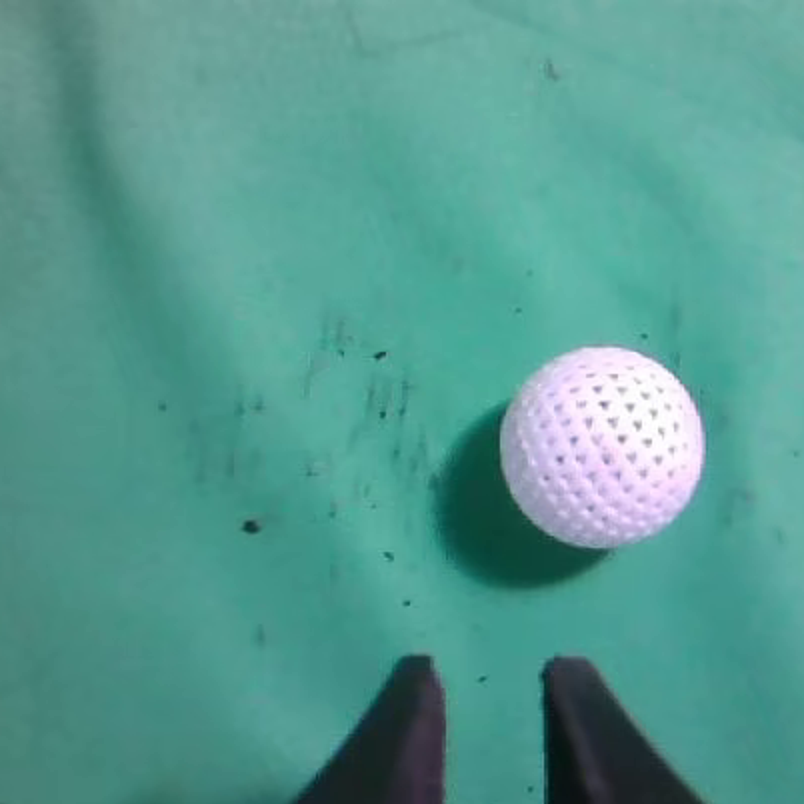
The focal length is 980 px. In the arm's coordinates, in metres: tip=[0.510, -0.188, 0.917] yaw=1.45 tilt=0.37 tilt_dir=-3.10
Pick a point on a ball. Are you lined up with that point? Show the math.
Ball: at (603, 449)
Spot straight below the gripper: (504, 531)
Error right in the image: about 0.020 m
Error up in the image: about 0.021 m
Image right, in the arm's axes = (cos(yaw), sin(yaw)) = (cos(1.45), sin(1.45)) = (0.121, 0.993)
Image up, in the arm's axes = (-sin(yaw), cos(yaw)) = (-0.993, 0.121)
Move = error right * image right + error up * image up = 0.020 * (0.121, 0.993) + 0.021 * (-0.993, 0.121) = (-0.018, 0.022) m
New position = tip + move = (0.510, -0.188) + (-0.018, 0.022) = (0.492, -0.166) m
Distance to move = sqrt((-0.018)^2 + 0.022^2) = 0.028 m
Lined up (within 0.02 m)? 0.028 >= 0.02, so no
